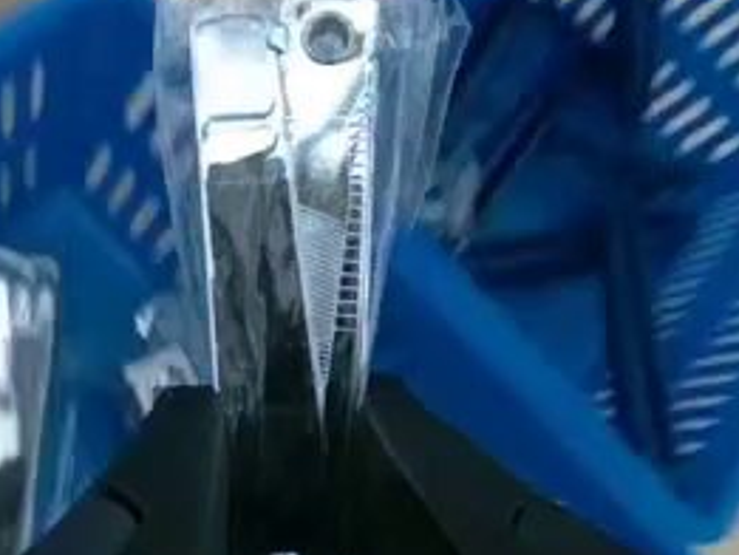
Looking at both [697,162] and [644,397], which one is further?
[697,162]

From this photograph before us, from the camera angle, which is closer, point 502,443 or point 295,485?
point 295,485

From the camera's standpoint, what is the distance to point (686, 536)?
0.168m

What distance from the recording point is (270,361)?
9.5 centimetres

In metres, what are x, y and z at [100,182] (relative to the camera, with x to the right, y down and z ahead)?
(-0.056, -0.020, 0.182)

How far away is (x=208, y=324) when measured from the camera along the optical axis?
0.314 ft

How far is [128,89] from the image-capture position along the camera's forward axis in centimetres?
16.4

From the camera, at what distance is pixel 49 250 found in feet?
0.606

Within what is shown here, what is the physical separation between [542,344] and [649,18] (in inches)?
3.65

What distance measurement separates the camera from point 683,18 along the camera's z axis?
0.262 meters

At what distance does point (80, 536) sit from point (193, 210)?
1.59 inches

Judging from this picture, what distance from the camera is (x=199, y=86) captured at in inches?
3.70

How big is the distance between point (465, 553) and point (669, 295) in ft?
0.654

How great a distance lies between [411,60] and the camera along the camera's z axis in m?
0.101

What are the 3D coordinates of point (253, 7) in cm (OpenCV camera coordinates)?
(-1.2, -2.9, 9.5)

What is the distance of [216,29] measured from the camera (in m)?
0.095

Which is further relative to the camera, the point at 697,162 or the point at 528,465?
the point at 697,162

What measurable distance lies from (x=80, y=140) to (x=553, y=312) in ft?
0.427

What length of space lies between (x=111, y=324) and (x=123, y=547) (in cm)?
12.8

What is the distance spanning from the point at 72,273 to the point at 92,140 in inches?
1.15

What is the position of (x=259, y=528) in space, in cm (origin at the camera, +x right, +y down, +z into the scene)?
(-1.2, 2.6, 9.4)

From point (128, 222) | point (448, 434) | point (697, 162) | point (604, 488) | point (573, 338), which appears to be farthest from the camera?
point (697, 162)

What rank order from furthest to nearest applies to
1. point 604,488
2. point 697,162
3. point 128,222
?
point 697,162 → point 128,222 → point 604,488
